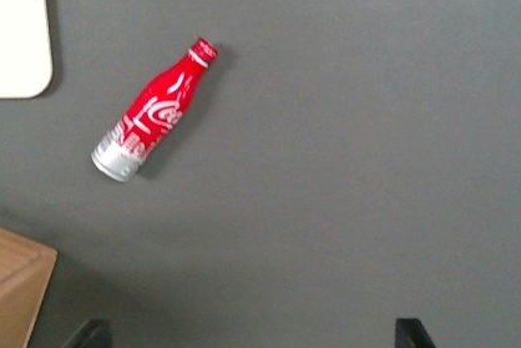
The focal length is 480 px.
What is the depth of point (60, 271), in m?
0.62
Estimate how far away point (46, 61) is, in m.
0.57
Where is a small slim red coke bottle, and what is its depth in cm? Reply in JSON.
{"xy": [161, 105], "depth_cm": 52.3}
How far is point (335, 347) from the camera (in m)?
0.63
